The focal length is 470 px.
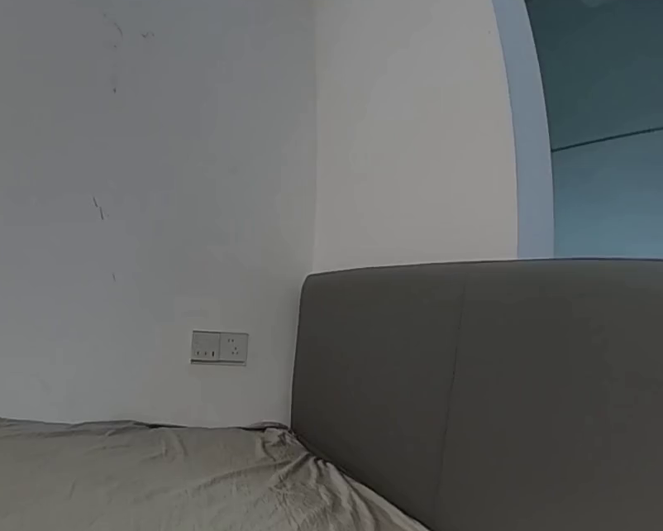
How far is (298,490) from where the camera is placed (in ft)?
3.071

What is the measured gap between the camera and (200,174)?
1.389 metres

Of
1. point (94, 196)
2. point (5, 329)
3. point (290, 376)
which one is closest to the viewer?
point (5, 329)

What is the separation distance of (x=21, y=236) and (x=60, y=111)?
40.5 centimetres

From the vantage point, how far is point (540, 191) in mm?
858

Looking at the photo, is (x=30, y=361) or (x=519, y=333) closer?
(x=519, y=333)

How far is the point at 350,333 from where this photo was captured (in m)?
1.159

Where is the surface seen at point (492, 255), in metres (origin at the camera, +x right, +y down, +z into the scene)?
(0.299, -0.028, 0.867)

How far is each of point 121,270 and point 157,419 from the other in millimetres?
462

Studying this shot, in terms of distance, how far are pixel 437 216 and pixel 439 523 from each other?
60.2 centimetres

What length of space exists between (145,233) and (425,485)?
1000 millimetres

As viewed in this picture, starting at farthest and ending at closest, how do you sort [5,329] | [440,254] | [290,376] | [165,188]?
[290,376], [165,188], [5,329], [440,254]

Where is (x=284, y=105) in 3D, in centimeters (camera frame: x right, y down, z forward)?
(-12.3, -53.0, 153.8)

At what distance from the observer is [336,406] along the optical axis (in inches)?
46.19

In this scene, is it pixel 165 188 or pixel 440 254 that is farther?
pixel 165 188

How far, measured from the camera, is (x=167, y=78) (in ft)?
4.496

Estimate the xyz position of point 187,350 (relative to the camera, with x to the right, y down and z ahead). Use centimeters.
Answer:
(-42.3, 24.8, 132.8)

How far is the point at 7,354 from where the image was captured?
108.0 centimetres

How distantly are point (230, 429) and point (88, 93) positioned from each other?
1127mm

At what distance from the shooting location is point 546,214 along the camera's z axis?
2.830 ft

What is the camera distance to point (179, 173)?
1.361 m

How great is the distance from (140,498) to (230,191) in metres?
0.951

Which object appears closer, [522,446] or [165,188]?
[522,446]
